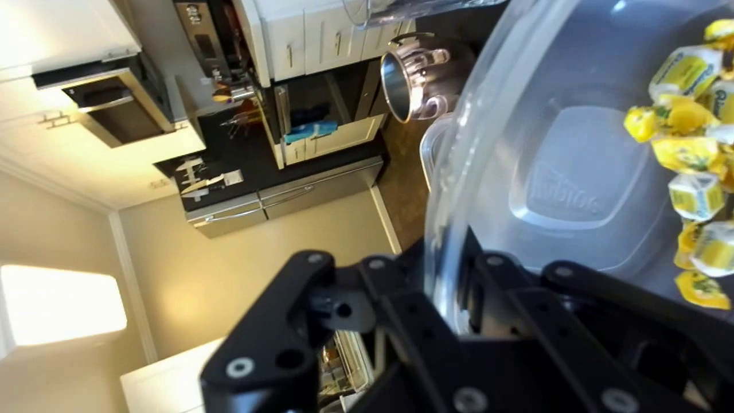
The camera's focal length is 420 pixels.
<question>Depth-wise, pixel (325, 342) or pixel (193, 179): which comes first? Answer in a sentence.</question>
<answer>Pixel (325, 342) is closer.</answer>
<question>Depth-wise, pixel (216, 397) or pixel (619, 254): which comes first? Answer in a sentence.</question>
<answer>Pixel (216, 397) is closer.</answer>
<question>Depth-wise, pixel (613, 27) or pixel (553, 212): which comes first? Answer in a sentence.</question>
<answer>Pixel (613, 27) is closer.</answer>
<question>distance from camera to pixel (252, 316)? No need to be exact. Tell me briefly.</question>
<answer>Looks like 10cm.</answer>
